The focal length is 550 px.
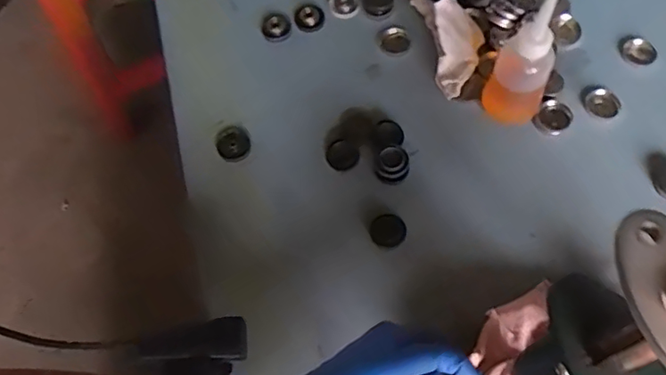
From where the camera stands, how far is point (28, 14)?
64.96 inches

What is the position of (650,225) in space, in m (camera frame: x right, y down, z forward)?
(0.113, 0.014, 0.190)

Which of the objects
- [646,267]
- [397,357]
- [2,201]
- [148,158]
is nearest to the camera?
[646,267]

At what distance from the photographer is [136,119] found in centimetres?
132.9

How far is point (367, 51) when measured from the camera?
0.597m

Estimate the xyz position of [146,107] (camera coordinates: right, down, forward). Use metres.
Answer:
(-0.429, -0.184, 1.317)

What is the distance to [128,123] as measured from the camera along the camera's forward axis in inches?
52.41

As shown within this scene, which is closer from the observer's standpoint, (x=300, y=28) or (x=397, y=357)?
(x=397, y=357)

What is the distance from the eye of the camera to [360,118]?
555mm

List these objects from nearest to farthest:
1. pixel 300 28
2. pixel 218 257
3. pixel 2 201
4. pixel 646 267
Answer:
pixel 646 267, pixel 218 257, pixel 300 28, pixel 2 201

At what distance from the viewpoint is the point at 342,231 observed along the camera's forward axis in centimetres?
55.7

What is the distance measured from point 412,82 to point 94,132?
1028mm

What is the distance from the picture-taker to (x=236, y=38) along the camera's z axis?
61.6 cm

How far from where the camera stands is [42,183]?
1.438m

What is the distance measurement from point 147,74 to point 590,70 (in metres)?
1.022

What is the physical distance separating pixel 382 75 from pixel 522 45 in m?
0.154

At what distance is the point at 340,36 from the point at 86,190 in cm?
96.9

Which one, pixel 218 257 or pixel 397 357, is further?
pixel 218 257

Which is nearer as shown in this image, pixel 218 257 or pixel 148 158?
pixel 218 257

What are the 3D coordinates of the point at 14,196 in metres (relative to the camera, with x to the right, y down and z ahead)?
(-0.827, 0.025, 1.487)

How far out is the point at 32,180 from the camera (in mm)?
1465

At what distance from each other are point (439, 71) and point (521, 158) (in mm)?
122

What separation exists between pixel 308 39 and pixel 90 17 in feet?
4.137
